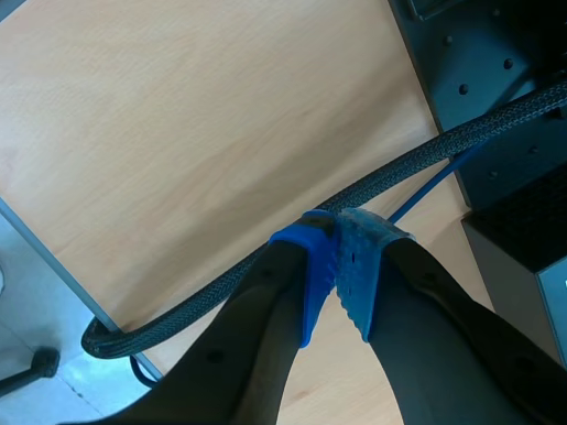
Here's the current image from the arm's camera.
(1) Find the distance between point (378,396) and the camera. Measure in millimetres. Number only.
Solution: 340
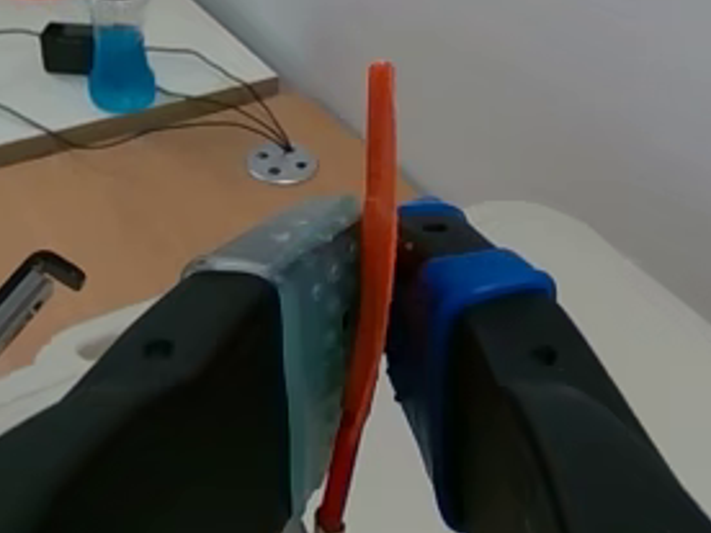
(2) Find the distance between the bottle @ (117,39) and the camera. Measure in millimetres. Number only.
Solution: 1074
